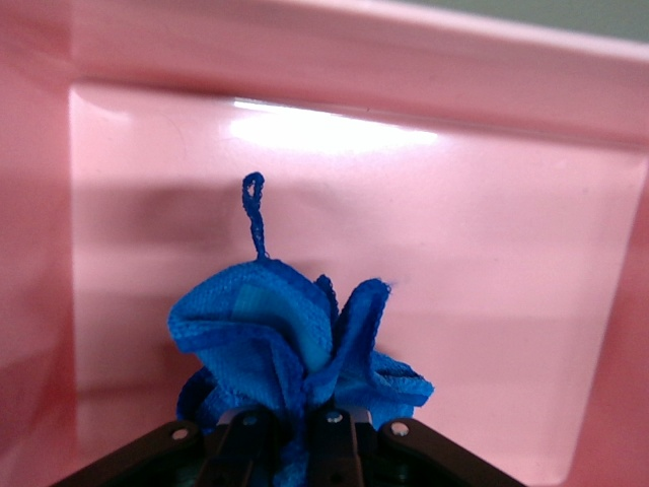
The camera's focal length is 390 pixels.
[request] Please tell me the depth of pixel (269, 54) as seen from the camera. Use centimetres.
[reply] About 13.0 cm from the camera.
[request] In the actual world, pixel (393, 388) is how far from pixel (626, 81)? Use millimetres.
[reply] Best guess: 134 mm.
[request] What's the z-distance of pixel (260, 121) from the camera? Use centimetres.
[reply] Close to 18.2 cm.
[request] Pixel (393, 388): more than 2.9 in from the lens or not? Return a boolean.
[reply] true
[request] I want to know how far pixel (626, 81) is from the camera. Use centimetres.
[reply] Its depth is about 12.2 cm.
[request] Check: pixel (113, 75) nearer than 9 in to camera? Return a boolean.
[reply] true
